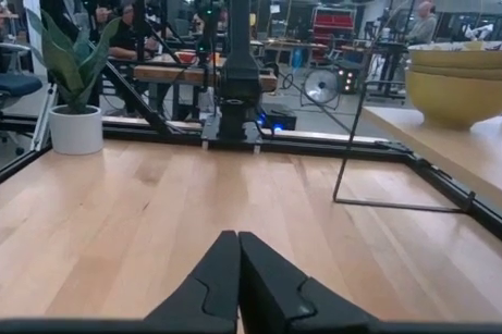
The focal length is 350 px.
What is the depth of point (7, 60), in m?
2.673
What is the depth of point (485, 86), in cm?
34.2
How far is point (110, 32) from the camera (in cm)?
61.2
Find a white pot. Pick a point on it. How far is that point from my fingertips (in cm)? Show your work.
Where the fingertips would meet: pixel (236, 256), depth: about 10.9 cm
White pot: pixel (75, 128), depth: about 64.8 cm
Forward = object depth - fingertip depth = 64.8 - 10.9 = 53.9 cm
Right of the fingertips: about -24.3 cm
Down from the fingertips: about -14.3 cm
Distance = sqrt(forward^2 + right^2 + down^2) = sqrt(53.9^2 + (-24.3)^2 + (-14.3)^2) = 60.8 cm
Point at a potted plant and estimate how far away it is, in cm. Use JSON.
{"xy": [72, 61], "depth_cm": 60.0}
